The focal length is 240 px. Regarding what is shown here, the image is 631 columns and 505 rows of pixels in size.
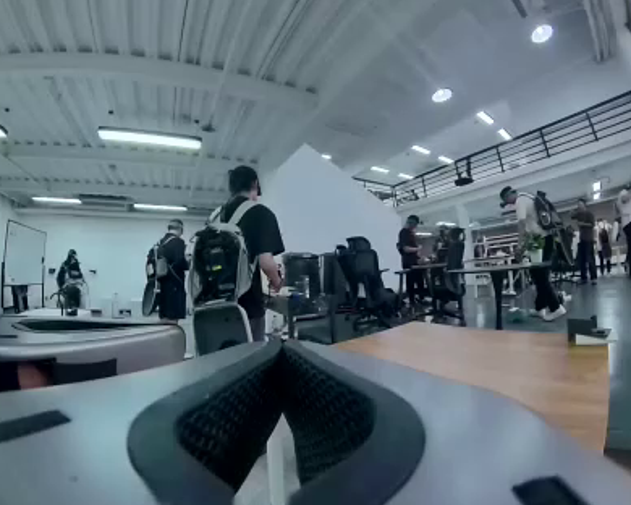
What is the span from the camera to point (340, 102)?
2.139 metres

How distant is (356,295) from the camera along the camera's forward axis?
9.152 ft

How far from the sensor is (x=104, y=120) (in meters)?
2.058

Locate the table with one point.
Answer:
(513, 368)

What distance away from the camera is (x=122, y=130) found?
1910 millimetres

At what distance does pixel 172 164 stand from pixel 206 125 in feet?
5.218

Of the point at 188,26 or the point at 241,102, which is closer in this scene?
the point at 188,26

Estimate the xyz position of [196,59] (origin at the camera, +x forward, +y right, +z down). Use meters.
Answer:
(1.577, -1.004, -1.675)

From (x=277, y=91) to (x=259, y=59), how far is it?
381 mm

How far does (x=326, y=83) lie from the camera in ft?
6.785

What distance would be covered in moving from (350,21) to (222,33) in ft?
3.328

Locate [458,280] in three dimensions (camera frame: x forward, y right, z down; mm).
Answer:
(2783, 1719, 362)

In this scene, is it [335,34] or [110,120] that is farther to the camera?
[110,120]

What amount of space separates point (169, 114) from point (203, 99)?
1.721 feet

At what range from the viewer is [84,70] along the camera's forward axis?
1.154 meters

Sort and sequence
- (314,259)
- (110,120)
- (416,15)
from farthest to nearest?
(314,259), (110,120), (416,15)

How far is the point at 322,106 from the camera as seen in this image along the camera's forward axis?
219.0 cm

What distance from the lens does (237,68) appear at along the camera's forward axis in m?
1.796
